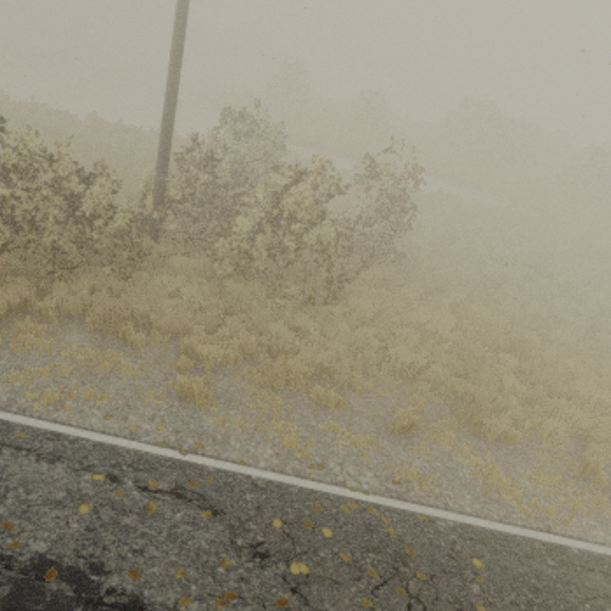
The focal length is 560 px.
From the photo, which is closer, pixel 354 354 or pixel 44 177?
pixel 354 354

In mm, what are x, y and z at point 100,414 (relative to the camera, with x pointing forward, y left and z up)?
(7712, 2993, -1577)

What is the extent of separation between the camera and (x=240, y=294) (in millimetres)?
11656

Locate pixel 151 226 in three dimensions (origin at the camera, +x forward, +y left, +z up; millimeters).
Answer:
(13071, 3617, 1763)

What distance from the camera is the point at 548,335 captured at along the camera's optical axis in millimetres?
14573

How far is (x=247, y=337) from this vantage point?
10197 millimetres

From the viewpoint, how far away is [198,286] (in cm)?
1170

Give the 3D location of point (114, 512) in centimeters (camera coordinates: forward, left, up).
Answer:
(596, 220, -238)

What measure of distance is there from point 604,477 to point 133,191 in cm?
1335

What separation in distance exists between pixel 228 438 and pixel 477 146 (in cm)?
2998

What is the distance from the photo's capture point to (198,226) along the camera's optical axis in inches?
583

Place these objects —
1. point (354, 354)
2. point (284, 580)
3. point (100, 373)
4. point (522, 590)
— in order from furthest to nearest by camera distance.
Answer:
point (354, 354), point (100, 373), point (522, 590), point (284, 580)

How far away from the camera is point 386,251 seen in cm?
1514

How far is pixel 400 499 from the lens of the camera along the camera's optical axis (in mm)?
7594

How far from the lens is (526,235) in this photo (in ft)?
72.7

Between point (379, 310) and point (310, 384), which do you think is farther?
point (379, 310)

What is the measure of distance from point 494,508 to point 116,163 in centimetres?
1553

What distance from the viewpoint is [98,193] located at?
1051 centimetres

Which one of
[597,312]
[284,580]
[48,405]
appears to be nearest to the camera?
[284,580]

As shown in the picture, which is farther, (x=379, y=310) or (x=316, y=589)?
(x=379, y=310)

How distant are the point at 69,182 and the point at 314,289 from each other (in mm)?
5439
